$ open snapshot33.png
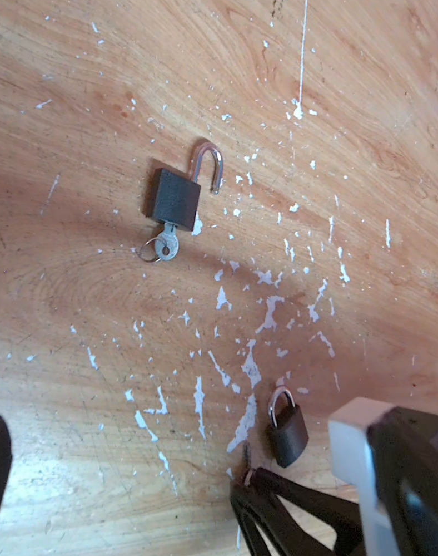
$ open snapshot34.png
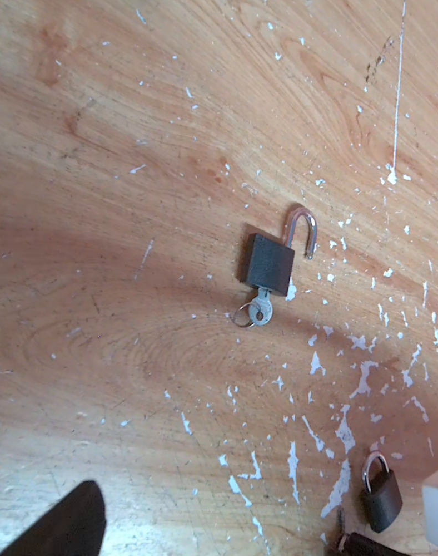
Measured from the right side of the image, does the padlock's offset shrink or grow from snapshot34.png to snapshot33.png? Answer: Grow
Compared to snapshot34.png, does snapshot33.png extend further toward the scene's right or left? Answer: Right
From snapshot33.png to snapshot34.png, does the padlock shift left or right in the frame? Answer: Right
